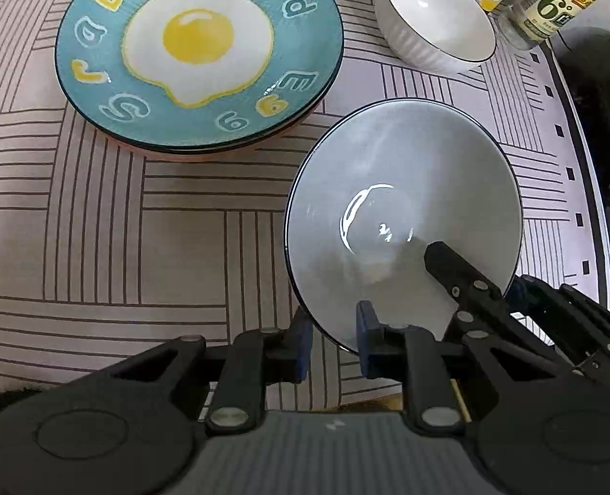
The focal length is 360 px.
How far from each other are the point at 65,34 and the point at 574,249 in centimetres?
51.2

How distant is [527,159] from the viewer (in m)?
0.321

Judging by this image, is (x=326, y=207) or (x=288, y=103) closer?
(x=326, y=207)

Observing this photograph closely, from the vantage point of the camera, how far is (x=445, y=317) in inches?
6.98

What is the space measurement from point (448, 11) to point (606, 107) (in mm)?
297

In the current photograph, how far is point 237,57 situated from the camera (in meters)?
0.226

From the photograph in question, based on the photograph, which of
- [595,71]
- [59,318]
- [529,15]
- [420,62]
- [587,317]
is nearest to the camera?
[587,317]

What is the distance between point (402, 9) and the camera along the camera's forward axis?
0.278m

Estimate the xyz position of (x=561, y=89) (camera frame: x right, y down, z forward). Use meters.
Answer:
(0.354, -0.217, 0.374)

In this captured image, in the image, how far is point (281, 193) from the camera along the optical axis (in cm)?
24.7

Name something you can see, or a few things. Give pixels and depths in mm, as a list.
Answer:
- egg plate [197,41]: 219 mm
- striped mat [86,229]: 208 mm

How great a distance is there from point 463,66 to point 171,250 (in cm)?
26.1

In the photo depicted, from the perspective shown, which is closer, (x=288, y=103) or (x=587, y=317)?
(x=587, y=317)

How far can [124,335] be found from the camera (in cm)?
20.5

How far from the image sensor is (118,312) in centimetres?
20.7

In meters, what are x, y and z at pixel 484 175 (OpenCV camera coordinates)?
(0.094, -0.037, 0.170)

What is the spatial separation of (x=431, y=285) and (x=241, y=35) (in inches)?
8.45

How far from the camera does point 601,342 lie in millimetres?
121
